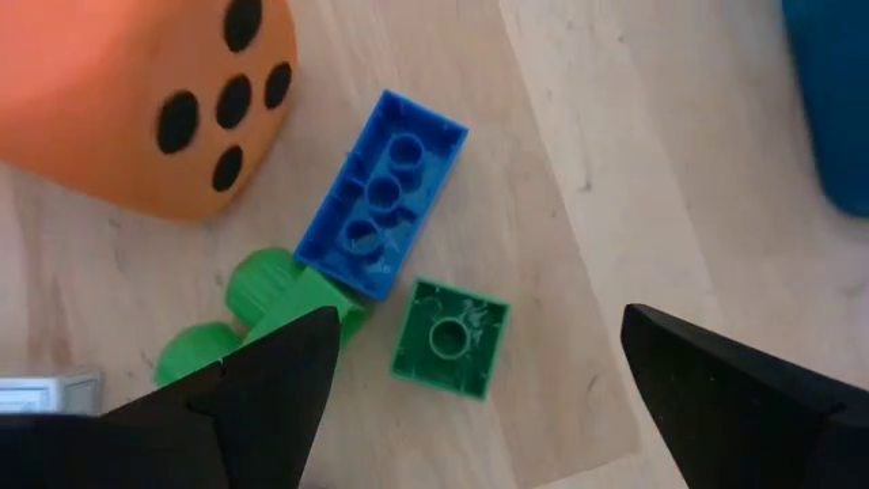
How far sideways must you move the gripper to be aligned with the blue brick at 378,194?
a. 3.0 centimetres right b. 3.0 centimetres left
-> b. 3.0 centimetres left
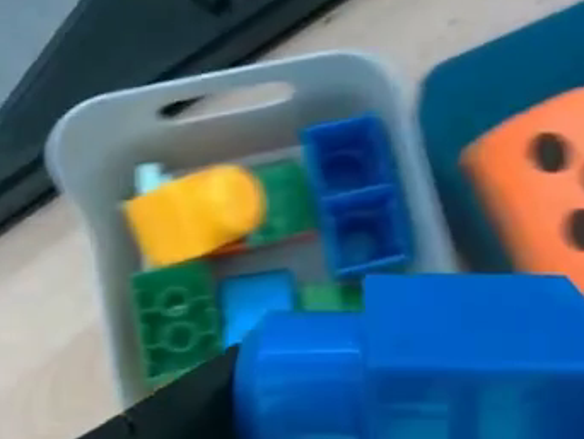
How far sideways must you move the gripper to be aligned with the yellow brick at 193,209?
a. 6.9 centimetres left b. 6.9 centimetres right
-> a. 6.9 centimetres left
